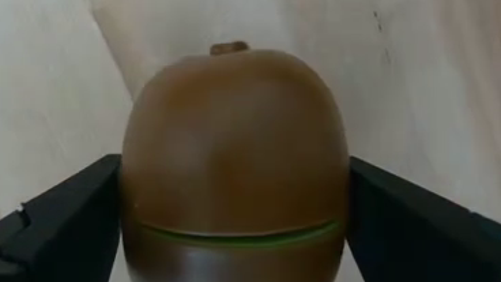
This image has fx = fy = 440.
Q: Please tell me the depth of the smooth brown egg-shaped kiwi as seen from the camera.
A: 3.5 inches
